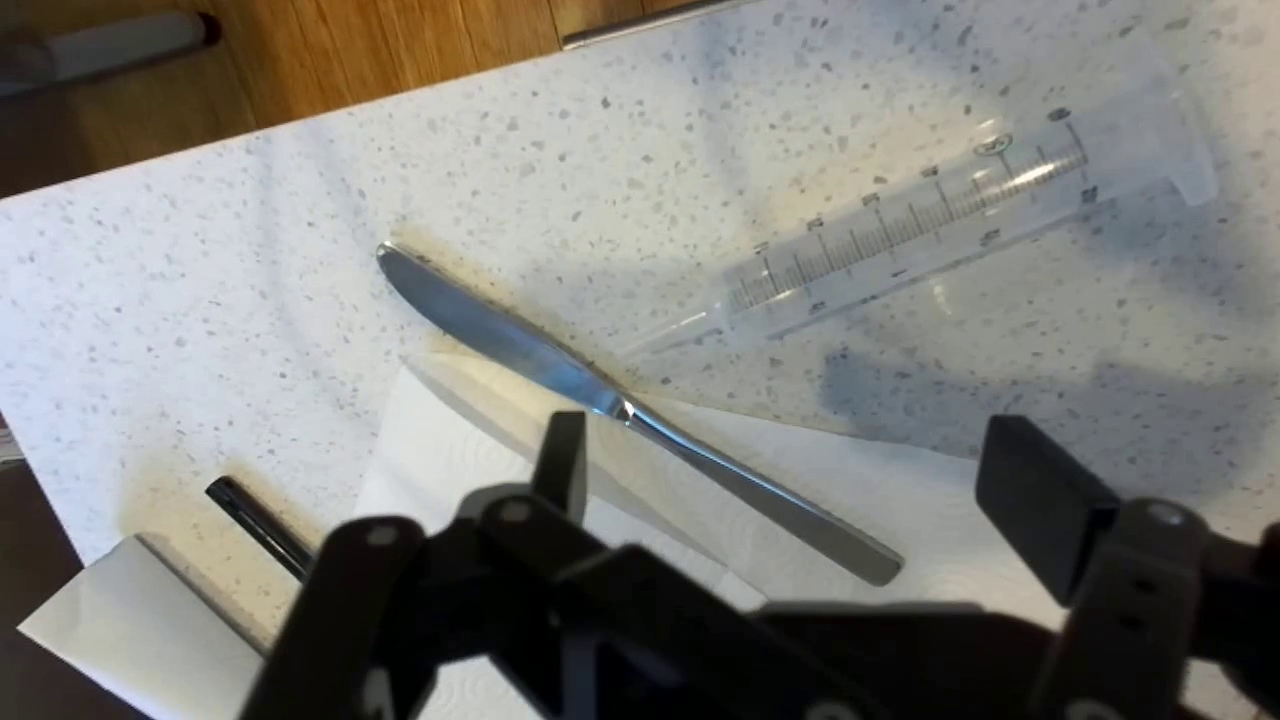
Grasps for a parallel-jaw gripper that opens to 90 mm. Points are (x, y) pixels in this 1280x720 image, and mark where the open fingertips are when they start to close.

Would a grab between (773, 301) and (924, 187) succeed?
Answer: No

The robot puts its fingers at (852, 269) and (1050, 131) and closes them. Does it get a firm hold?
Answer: No

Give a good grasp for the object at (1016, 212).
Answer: [[869, 148], [928, 295]]

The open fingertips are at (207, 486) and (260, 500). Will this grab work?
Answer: No

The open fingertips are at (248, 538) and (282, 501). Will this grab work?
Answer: Yes

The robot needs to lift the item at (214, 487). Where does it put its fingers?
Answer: [[234, 549], [293, 487]]

